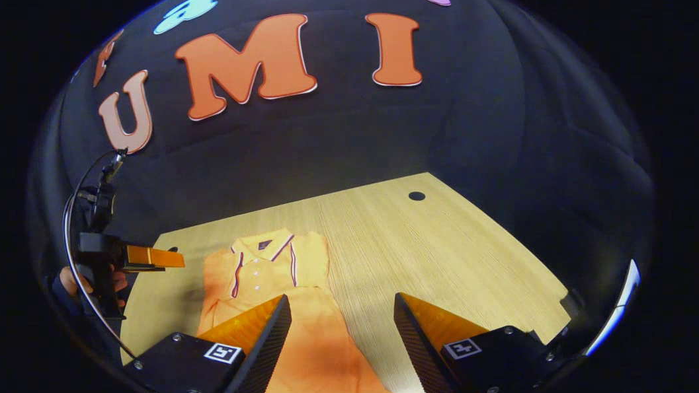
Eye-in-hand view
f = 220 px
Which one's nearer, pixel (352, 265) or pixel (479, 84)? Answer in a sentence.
Looking at pixel (352, 265) and pixel (479, 84), the camera sits closer to pixel (352, 265).
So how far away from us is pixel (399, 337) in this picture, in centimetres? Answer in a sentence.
Pixel (399, 337) sits 25.2 centimetres from the camera.
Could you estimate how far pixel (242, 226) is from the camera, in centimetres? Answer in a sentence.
Pixel (242, 226) lies at roughly 58.2 centimetres from the camera.
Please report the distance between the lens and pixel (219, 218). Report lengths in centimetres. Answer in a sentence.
The distance between the lens and pixel (219, 218) is 62.9 centimetres.
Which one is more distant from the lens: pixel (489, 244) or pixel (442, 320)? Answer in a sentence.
Comparing pixel (489, 244) with pixel (442, 320), the object at greater depth is pixel (489, 244).
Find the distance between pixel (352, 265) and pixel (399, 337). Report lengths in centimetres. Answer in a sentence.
The distance separating pixel (352, 265) and pixel (399, 337) is roughly 19.4 centimetres.
